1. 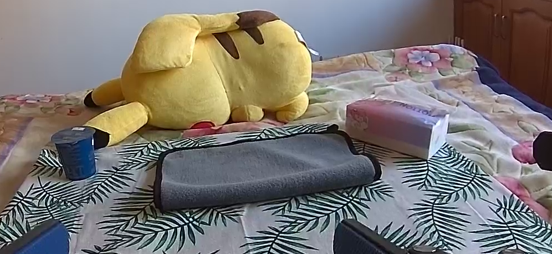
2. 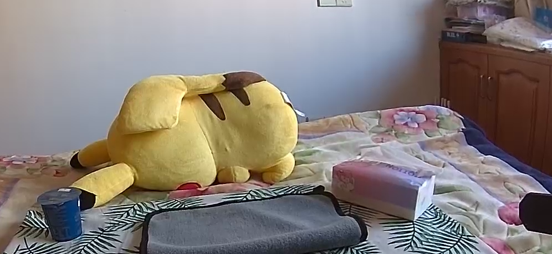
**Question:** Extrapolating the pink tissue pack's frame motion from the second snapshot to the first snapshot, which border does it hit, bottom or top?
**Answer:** top

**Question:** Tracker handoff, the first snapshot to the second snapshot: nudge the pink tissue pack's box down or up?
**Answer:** down

